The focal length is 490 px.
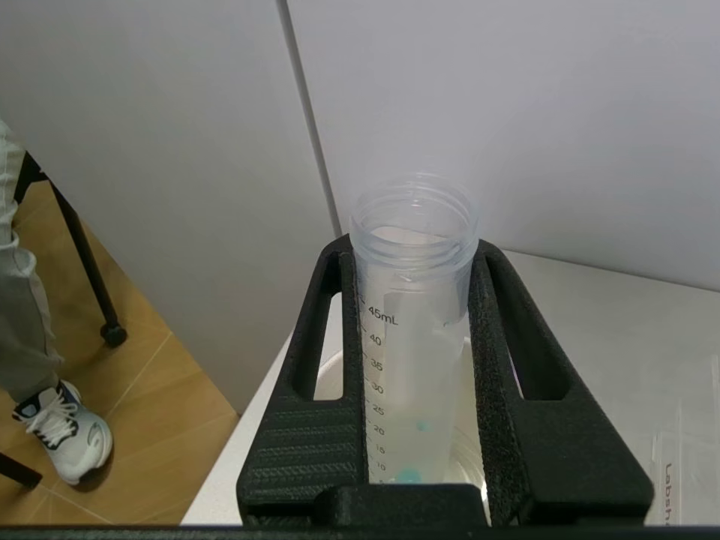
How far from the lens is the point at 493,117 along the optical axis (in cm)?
25.0

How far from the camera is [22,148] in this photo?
1032mm

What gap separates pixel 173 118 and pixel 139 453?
934 mm

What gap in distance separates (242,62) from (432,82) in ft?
0.404

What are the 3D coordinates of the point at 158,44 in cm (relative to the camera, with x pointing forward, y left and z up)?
(31.9, 13.3, 14.9)

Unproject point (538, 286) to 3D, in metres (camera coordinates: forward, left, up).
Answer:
(0.300, -0.111, -0.010)

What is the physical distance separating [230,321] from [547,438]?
64.6 centimetres

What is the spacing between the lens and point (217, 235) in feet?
1.635

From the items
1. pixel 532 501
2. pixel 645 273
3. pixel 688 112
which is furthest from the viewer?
pixel 645 273

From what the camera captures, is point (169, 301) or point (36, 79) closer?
point (36, 79)

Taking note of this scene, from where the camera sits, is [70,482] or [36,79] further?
[70,482]

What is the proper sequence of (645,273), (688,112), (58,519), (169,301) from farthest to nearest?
(58,519) → (169,301) → (645,273) → (688,112)

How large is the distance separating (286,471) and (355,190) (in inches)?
11.16

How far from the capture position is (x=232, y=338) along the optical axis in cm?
73.7

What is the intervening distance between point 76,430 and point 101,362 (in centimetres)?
23.8

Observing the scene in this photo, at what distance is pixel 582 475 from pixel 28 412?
1.238m

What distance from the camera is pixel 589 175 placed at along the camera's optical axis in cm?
25.2

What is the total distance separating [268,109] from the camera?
0.317m

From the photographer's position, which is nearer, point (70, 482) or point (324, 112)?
point (324, 112)

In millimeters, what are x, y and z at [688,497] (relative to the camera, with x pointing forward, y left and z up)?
(203, -141, -97)

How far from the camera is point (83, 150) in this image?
48.9cm

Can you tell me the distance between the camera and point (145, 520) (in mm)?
977

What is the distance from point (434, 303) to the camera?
119mm
